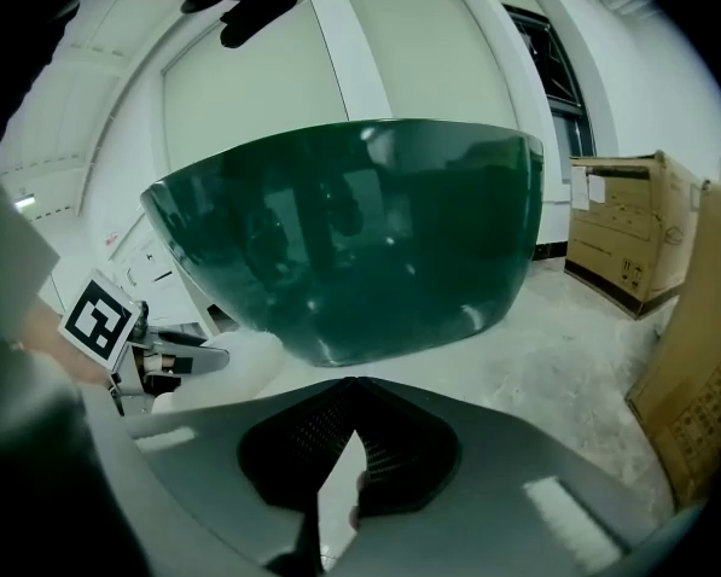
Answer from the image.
Seen from the camera, the surface at (327, 297) lies at a depth of 0.363 m.
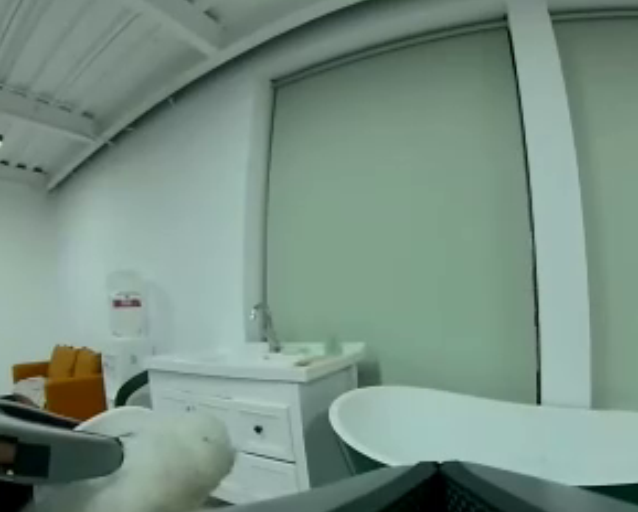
Seen from the camera, the surface at (305, 409) lies at a depth of 1.133 m.
